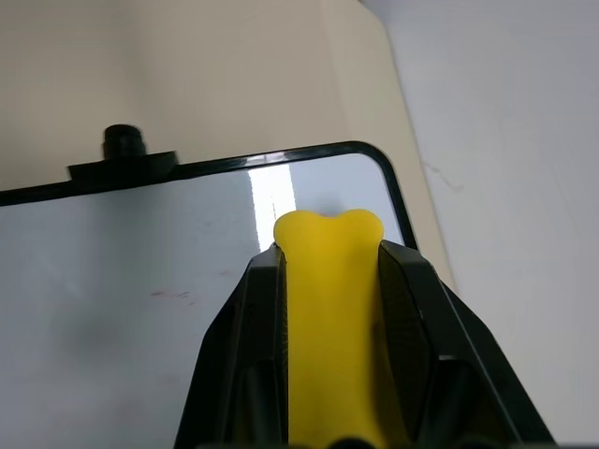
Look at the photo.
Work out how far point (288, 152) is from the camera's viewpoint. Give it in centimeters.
approximately 12.7 centimeters
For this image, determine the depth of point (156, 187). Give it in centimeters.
approximately 11.6 centimeters
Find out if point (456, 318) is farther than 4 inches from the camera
no
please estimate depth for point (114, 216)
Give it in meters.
approximately 0.113 meters
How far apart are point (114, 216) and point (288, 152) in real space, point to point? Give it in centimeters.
approximately 5.9 centimeters
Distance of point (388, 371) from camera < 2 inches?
no
